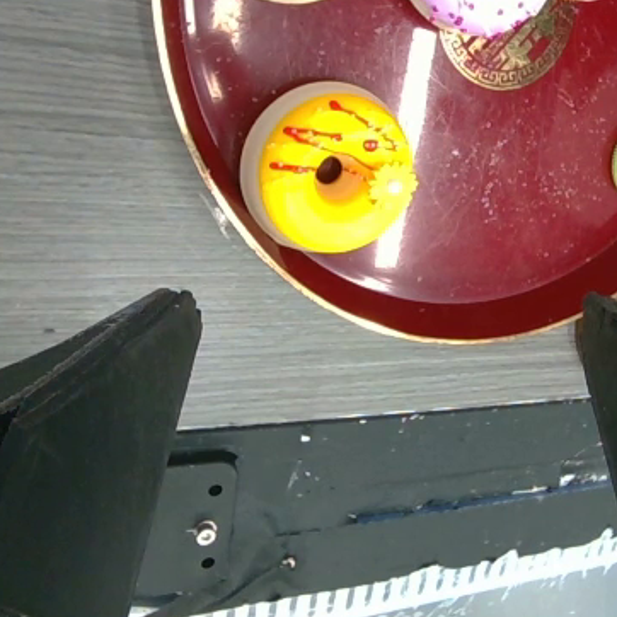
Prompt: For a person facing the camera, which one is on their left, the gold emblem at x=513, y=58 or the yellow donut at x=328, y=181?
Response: the gold emblem

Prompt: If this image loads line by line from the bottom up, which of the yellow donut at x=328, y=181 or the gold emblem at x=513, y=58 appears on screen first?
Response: the yellow donut

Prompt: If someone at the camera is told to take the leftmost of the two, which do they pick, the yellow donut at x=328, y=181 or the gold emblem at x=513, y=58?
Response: the yellow donut

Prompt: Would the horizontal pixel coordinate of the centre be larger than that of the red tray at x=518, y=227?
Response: no

